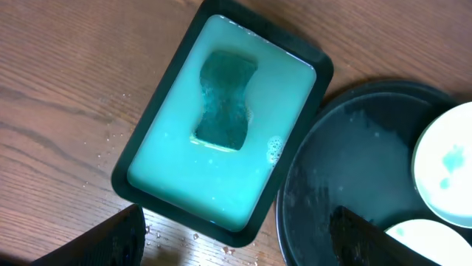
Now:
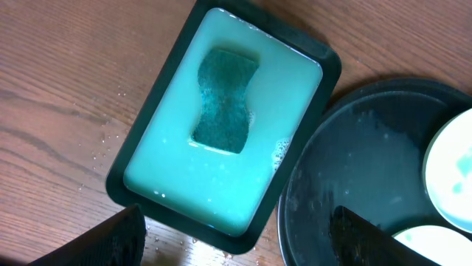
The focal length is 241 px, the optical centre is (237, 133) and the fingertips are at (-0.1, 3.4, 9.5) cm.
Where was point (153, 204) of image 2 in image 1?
[156, 200]
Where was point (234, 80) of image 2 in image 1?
[234, 80]
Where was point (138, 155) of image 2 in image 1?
[142, 153]
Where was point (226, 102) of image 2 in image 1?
[226, 101]
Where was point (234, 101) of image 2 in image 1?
[234, 101]
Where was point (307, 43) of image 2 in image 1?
[301, 47]
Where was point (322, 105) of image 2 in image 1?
[316, 105]
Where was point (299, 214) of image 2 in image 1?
[297, 210]
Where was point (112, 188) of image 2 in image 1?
[117, 184]
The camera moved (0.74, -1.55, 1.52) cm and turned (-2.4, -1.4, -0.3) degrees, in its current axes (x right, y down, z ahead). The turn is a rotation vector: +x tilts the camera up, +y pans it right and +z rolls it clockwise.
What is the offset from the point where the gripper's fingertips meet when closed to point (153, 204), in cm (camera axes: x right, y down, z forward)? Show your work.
In image 1: (156, 200)
Lens distortion: small
Without the rotation = (156, 200) rotated by (2.4, 1.4, 0.3) degrees = (163, 188)
Parallax in y = 188 - 204 = -16 px
Pixels from centre = 188 - 133 = 55 px
Depth = (focal length * move down - pixels from centre * move ahead) / parallax = (241 * (-1.55) - 55 * 1.52) / (-16) = (-373.55 - 83.6) / (-16) = -457.15 / (-16) = 28.6 cm
Right of the camera ≈ -10.1 cm
Down from the camera ≈ 8.5 cm
Offset = (right, down, depth) - fingertips = (-10.1, 8.5, 28.6) - (-0.1, 3.4, 9.5) = (-10.0, 5.1, 19.1) cm
Is that point where the fingertips would close? no
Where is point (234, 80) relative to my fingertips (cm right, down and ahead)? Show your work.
In image 1: (234, 80)
Lens distortion: small, but there's too little parallax to triangulate reliably
Depth by eye ≈ 28.2 cm
Right of the camera = (x - centre x) * depth / focal length = (234 - 237) * 28.2 / 241 = -0.4 cm
Down from the camera = (y - centre y) * depth / focal length = (80 - 133) * 28.2 / 241 = -6.2 cm
Offset = (right, down, depth) - fingertips = (-0.4, -6.2, 28.2) - (-0.1, 3.4, 9.5) = (-0.3, -9.6, 18.7) cm
Is that point where the fingertips would close? no
